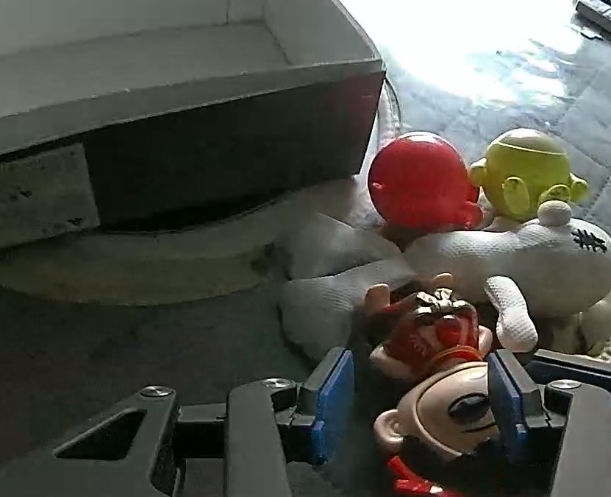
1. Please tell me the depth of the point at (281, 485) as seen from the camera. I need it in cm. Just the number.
7
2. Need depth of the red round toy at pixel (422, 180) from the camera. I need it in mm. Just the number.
251
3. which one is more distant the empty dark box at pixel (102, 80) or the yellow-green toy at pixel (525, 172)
empty dark box
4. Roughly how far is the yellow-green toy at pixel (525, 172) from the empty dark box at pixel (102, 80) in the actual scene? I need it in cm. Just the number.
27
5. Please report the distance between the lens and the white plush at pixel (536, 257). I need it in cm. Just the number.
22
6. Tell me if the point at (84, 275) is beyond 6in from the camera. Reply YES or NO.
YES
